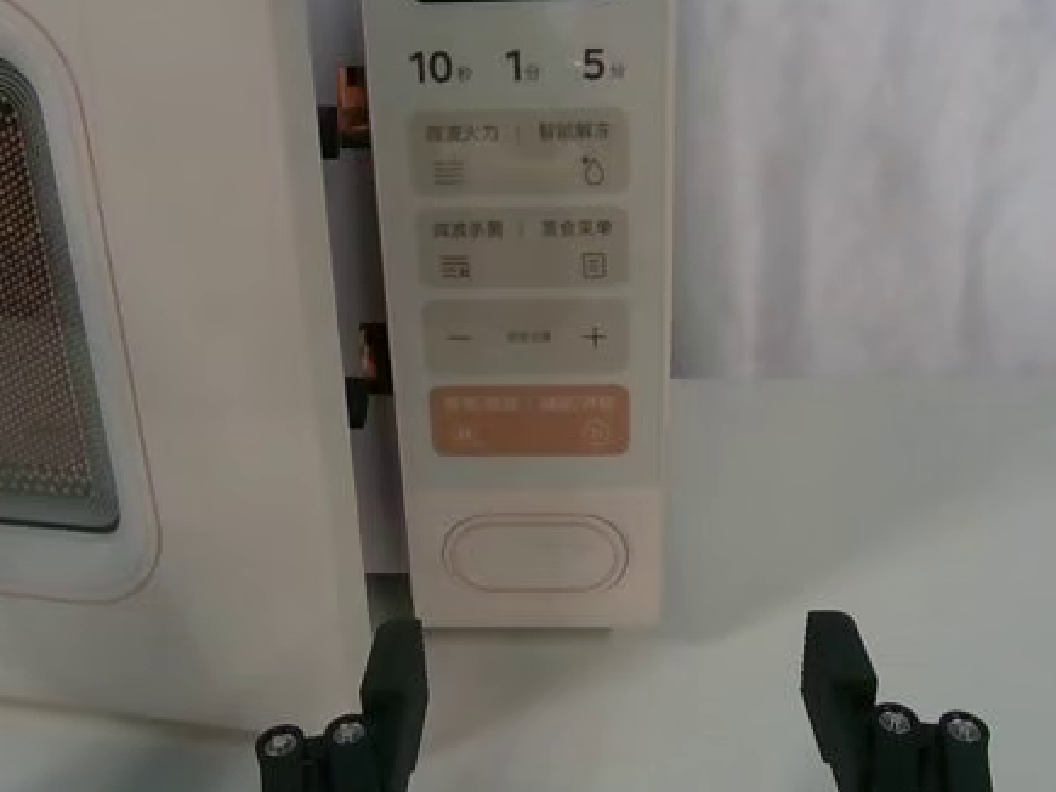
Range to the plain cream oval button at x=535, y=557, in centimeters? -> 29.7 cm
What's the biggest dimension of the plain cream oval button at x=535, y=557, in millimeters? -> 57 mm
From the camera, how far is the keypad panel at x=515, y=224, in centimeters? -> 26.0 cm
